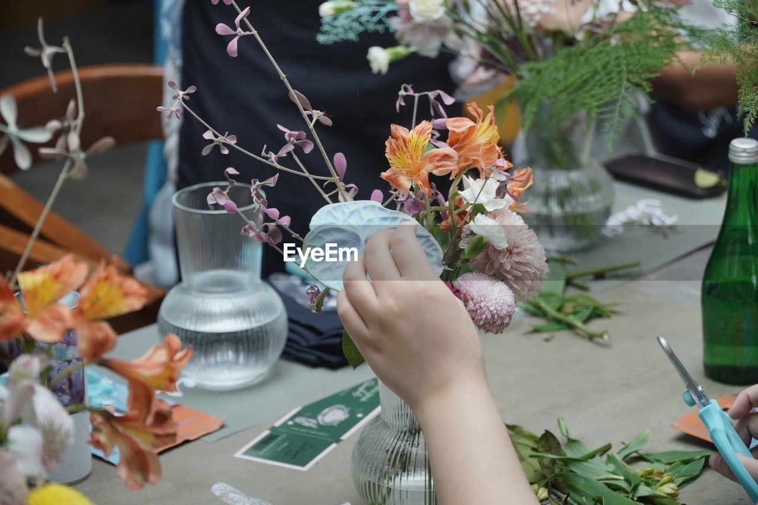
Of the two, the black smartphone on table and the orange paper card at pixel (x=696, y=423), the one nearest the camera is the orange paper card.
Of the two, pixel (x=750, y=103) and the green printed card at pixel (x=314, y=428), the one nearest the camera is pixel (x=750, y=103).
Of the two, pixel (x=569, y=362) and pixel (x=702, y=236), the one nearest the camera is pixel (x=569, y=362).
